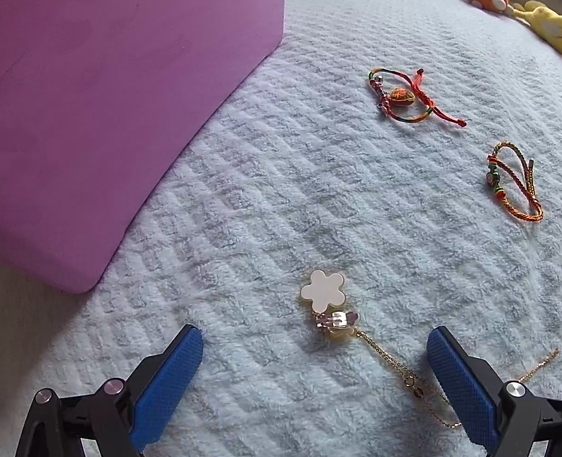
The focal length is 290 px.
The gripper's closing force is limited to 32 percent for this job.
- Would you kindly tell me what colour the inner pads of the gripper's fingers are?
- The inner pads of the gripper's fingers are blue.
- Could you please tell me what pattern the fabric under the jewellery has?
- Raised diamond quilting
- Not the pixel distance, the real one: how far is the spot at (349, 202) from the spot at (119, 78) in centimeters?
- The distance is about 13.3 centimeters.
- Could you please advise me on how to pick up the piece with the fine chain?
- Grip it gently by the flower charm and lift slowly so the thin chain doesn't snag or tangle.
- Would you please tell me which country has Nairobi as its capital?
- Nairobi is the capital of Kenya.
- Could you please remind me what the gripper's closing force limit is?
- 32 percent
